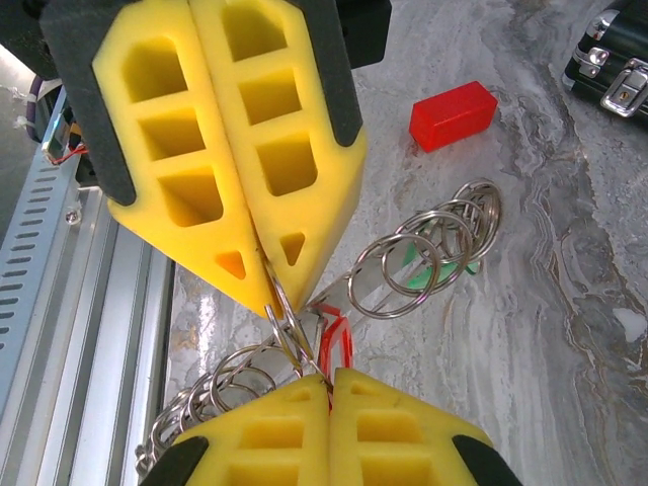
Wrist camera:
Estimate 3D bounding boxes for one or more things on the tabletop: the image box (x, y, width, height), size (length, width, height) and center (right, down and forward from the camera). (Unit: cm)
red block: [410, 81, 87, 71], [6.3, 3.1, 3.0], [10.1, -9.7, 31.6] cm

